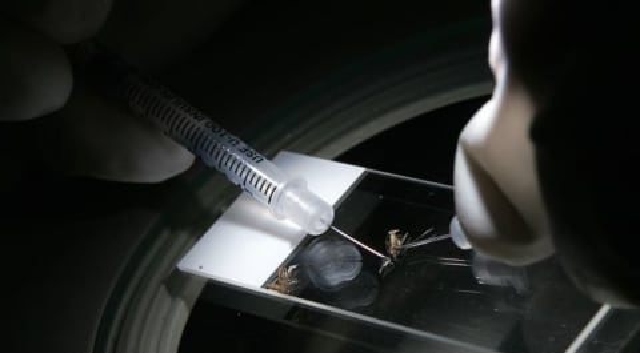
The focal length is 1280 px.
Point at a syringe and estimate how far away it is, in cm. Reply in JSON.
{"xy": [210, 141], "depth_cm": 22.2}
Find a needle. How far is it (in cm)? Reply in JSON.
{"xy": [360, 244], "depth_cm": 21.8}
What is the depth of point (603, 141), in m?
0.141
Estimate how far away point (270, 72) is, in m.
0.248
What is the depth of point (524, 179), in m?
0.153
